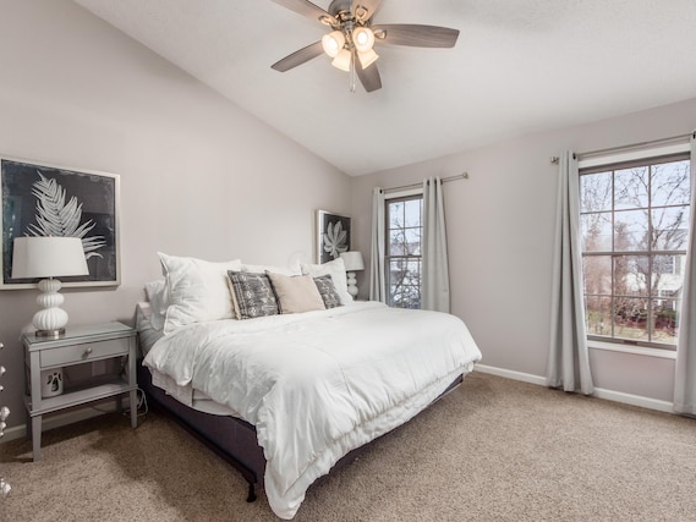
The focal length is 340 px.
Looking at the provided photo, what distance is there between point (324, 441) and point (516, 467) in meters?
1.16

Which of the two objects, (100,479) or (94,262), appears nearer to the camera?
(100,479)

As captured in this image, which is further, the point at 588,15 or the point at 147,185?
the point at 147,185

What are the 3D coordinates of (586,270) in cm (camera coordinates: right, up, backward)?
(212, -9, -287)

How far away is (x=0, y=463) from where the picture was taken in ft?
6.56

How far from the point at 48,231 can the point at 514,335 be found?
386cm

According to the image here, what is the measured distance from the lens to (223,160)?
3344 mm

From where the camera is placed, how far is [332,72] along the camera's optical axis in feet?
9.24

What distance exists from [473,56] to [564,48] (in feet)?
1.87

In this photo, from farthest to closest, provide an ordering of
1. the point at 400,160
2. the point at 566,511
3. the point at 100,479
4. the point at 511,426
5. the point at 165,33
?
the point at 400,160 > the point at 165,33 > the point at 511,426 > the point at 100,479 > the point at 566,511

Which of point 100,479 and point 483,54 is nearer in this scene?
point 100,479

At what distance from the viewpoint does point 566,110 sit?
8.78 ft

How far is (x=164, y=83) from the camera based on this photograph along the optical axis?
9.76 feet

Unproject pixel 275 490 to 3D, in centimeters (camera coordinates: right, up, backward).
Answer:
(-29, -92, -136)

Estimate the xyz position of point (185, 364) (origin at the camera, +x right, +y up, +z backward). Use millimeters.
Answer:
(-910, -586, -1939)

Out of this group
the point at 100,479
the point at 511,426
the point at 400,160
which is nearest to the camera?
the point at 100,479

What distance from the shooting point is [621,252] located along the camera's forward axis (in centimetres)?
268

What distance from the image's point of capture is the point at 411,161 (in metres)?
3.94

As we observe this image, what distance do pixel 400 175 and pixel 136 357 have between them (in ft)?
10.5

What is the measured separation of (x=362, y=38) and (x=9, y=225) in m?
2.51

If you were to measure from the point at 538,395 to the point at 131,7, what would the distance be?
438 cm

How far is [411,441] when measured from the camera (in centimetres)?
209

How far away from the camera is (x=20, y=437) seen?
91.1 inches
